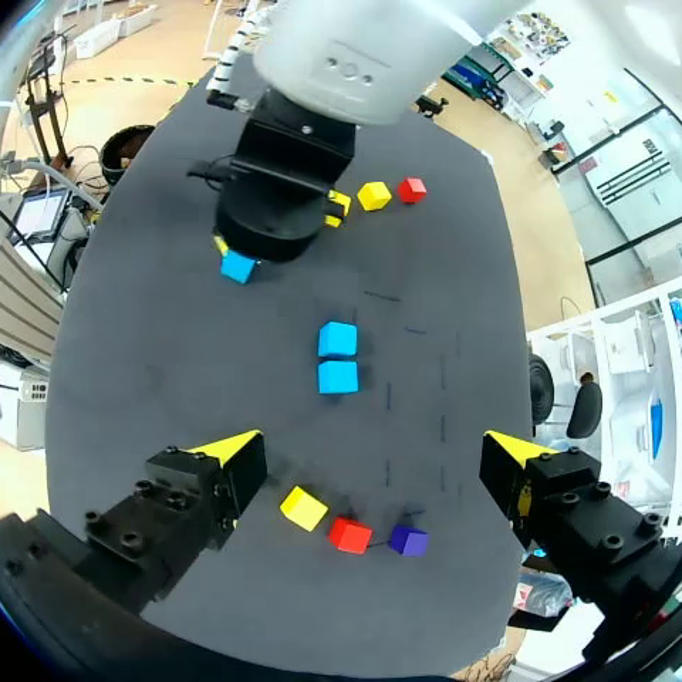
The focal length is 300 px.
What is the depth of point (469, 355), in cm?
42.7
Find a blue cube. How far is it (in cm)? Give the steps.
Location: (338, 377)
Edges: (318, 377), (357, 377)
Span in the image = 357 - 318 = 39 px
Real span ≈ 3.8 cm
Depth = focal length · real span / span in the image = 300 · 3.8 / 39 = 29.2 cm
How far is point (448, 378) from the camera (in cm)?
39.6
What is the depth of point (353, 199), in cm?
39.5
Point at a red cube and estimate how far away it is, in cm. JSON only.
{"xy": [348, 536], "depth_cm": 24.2}
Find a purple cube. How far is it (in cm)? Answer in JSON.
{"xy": [408, 540], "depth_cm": 27.1}
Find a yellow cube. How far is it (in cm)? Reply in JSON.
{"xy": [300, 507], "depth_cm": 23.1}
